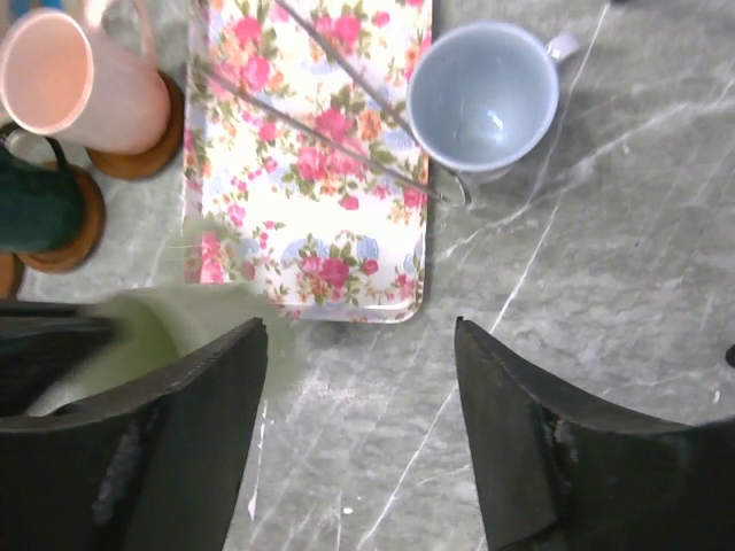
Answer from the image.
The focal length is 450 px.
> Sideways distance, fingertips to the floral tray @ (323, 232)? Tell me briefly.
Estimate: 1.6 in left.
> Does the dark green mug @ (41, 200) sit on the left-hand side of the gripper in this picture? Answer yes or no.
yes
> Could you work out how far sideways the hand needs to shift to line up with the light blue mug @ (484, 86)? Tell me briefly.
3.0 in right.
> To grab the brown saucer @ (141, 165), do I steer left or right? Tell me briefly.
Going by the photo, left.
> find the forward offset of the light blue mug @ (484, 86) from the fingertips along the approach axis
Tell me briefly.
The light blue mug @ (484, 86): 8.3 in.
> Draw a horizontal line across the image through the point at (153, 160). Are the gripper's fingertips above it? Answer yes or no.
No.
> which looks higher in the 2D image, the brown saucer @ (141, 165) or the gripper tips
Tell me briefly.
In the 2D image, the brown saucer @ (141, 165) appears higher than the gripper tips.
